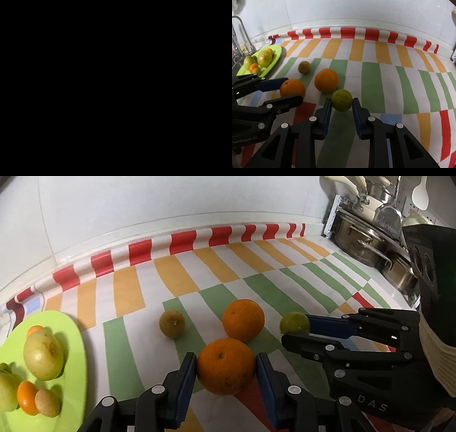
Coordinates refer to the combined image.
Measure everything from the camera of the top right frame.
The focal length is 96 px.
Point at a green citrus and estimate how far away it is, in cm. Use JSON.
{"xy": [341, 100], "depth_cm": 10.8}
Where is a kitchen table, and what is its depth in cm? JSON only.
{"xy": [371, 77], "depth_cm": 17.9}
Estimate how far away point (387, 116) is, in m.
0.124
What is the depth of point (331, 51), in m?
0.245
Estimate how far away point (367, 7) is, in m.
0.222
